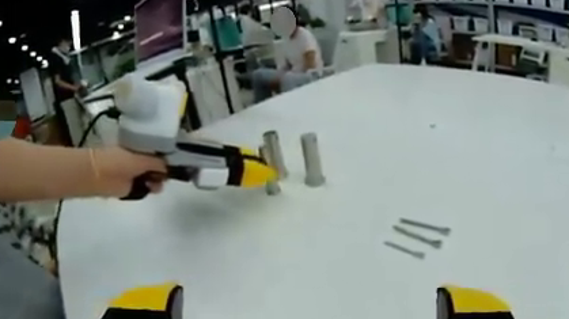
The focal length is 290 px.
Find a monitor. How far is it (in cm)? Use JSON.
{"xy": [160, 14], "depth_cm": 70.3}
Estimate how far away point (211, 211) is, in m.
0.344
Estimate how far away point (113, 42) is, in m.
4.158
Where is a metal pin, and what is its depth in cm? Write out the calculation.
Pixel: (315, 178)
Edge pixels: (311, 133), (315, 186)
Apparent span = sqrt((315 - 311)^2 + (186 - 133)^2) = 53 px
Physical span ≈ 6.7 cm
Distance from the camera = focal length * physical span / apparent span = 290 * 6.7 / 53 = 36.7 cm
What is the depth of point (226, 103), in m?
2.232
